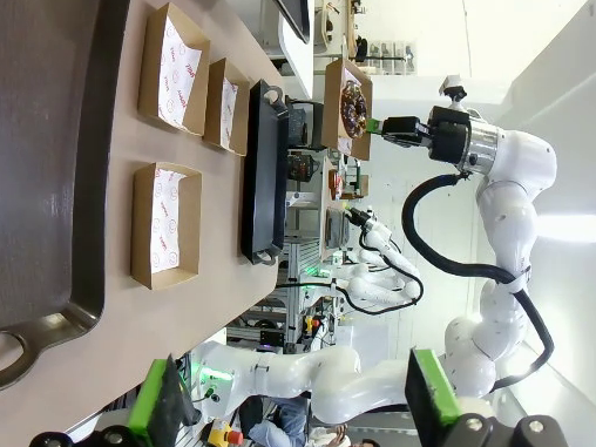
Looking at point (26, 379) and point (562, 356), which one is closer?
point (26, 379)

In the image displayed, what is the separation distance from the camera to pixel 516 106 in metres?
3.83

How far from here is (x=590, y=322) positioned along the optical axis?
2.25 m

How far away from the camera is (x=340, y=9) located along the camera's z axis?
4465 mm

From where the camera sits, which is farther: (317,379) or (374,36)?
(374,36)

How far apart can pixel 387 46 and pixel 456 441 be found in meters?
4.95

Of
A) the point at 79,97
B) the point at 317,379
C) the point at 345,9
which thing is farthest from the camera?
the point at 345,9

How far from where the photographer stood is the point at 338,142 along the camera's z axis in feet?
1.96

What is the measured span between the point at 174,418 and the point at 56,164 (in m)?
0.29

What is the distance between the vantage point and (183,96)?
0.56 m

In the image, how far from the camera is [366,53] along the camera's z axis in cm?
455.6

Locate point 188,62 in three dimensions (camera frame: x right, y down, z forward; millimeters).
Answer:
(-153, -226, 554)

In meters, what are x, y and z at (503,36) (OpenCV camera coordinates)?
(2.246, -2.020, 3.938)

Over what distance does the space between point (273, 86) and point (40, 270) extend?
785 mm

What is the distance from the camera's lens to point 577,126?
2.65 metres

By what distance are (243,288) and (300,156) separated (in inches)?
109.68

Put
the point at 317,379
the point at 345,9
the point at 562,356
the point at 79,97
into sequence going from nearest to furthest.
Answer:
the point at 79,97 → the point at 317,379 → the point at 562,356 → the point at 345,9

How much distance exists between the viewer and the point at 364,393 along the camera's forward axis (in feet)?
2.95

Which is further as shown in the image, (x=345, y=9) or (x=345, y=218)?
(x=345, y=9)

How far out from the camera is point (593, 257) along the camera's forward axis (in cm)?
233.7

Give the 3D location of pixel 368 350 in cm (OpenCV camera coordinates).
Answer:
(46.9, 83.2, 268.5)

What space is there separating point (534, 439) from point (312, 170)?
3493mm

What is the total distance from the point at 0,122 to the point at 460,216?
489.7cm
